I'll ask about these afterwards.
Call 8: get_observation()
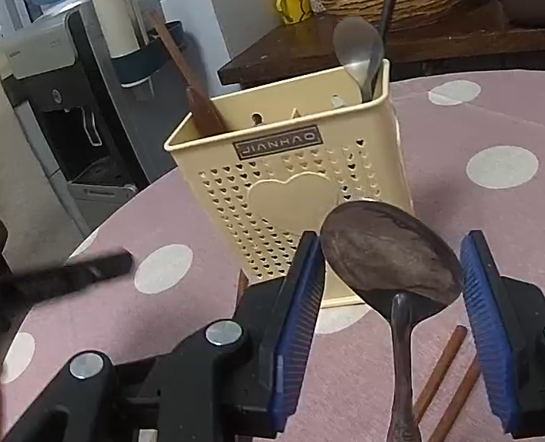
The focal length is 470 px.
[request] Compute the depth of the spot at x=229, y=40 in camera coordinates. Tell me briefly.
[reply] I'd estimate 1039 mm.
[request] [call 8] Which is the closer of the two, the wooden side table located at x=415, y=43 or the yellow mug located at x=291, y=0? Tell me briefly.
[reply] Looks like the wooden side table.
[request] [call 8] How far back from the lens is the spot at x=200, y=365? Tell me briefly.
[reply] Estimated at 75 mm.
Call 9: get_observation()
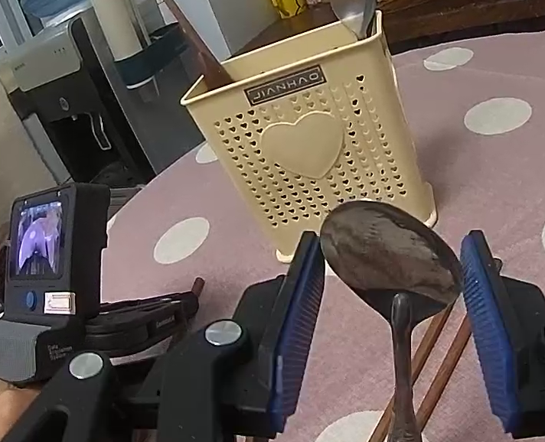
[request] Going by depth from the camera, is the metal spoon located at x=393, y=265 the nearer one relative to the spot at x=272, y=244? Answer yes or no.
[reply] yes
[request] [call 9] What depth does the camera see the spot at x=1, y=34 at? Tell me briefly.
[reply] Around 1065 mm.
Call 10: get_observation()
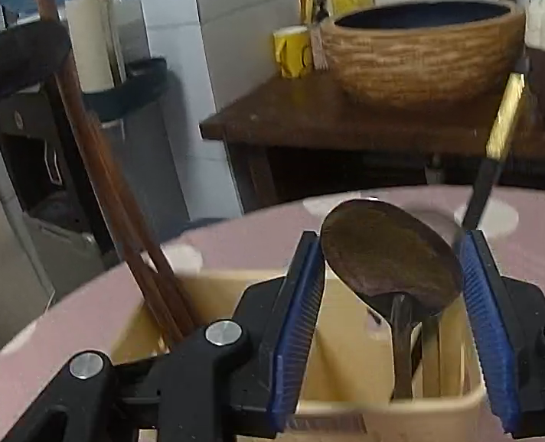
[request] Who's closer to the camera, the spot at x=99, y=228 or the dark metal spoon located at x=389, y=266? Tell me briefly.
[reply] That would be the dark metal spoon located at x=389, y=266.
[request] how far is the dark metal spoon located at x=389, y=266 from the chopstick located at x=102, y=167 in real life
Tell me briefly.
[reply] It's about 123 mm.
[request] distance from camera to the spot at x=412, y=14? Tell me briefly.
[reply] Close to 897 mm.
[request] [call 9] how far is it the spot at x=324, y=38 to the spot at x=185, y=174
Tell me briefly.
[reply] ~346 mm
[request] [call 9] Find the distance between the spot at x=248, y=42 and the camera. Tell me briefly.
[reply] I'd say 1121 mm.
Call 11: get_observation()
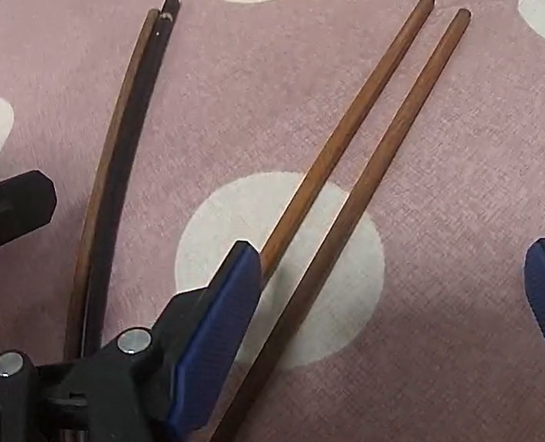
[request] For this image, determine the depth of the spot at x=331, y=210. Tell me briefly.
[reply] I'd estimate 161 mm.
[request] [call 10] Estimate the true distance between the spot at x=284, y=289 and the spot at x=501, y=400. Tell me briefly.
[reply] It's about 49 mm.
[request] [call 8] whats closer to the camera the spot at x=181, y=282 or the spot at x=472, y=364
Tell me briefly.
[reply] Pretty sure it's the spot at x=472, y=364.
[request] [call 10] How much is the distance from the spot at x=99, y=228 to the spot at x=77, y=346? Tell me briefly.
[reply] Around 558 mm, point to point.
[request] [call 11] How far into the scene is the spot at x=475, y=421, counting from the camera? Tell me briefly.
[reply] I'd estimate 115 mm.
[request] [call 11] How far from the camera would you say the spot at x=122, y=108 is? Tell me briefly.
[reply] 202 mm from the camera.
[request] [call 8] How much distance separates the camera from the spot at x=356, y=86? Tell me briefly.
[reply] About 304 mm.
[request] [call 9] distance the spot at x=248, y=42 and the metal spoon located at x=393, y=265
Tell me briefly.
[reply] That's roughly 1105 mm.
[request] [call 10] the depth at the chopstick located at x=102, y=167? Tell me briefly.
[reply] 186 mm.
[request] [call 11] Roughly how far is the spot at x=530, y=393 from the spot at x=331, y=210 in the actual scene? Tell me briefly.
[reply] About 88 mm.
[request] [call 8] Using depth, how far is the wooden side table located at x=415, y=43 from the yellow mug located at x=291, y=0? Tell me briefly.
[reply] Around 492 mm, point to point.
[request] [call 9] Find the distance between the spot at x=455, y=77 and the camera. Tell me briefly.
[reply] It's about 514 mm away.
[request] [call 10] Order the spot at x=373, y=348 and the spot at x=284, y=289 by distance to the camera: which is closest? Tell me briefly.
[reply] The spot at x=284, y=289 is closer to the camera.
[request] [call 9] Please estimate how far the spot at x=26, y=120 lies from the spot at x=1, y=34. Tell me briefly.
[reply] Around 248 mm.
